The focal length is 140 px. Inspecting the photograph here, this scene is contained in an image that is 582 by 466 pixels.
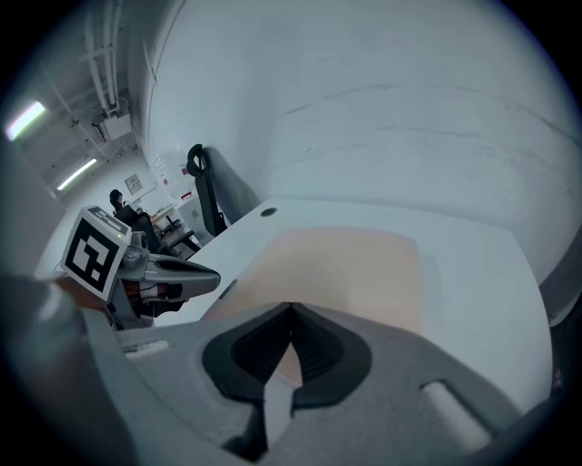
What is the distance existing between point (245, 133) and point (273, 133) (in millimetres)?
164

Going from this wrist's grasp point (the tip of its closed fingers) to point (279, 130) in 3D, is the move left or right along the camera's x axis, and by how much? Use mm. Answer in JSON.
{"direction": "left", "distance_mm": 35}

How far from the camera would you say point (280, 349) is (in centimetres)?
8.1

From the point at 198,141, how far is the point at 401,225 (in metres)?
1.178

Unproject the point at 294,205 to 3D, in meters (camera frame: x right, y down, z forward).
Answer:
(0.010, -0.101, 0.513)

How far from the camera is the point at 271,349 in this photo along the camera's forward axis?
0.237 ft

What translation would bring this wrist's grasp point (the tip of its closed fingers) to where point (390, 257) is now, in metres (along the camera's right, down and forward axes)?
(0.174, -0.010, 0.093)

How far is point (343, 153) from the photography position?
355 mm

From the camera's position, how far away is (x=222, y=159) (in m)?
0.708

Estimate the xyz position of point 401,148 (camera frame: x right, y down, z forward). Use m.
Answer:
(0.274, -0.207, 0.255)

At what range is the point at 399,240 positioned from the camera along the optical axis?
24.6cm

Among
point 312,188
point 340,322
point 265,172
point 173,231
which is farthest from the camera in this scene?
point 173,231

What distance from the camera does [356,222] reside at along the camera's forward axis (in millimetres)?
334

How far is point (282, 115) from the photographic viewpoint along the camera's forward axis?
14.81 inches

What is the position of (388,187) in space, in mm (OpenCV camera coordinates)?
(276, -124, 331)

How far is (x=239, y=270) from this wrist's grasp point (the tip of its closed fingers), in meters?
0.247

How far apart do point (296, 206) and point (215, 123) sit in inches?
24.68

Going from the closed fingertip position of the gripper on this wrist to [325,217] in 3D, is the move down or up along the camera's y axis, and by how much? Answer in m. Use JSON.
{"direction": "up", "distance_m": 0.093}

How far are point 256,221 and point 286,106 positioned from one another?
1.331 ft

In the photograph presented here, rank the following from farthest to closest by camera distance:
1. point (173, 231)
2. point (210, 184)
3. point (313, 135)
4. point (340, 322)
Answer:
point (173, 231) > point (210, 184) > point (313, 135) > point (340, 322)

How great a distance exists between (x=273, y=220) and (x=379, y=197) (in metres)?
0.348

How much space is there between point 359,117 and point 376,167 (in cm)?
13.8

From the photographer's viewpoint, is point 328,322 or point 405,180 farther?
point 405,180

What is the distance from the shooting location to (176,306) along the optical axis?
0.443 feet

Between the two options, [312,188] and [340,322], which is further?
[312,188]

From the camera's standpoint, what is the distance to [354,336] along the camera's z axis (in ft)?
0.179

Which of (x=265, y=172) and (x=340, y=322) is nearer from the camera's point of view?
(x=340, y=322)
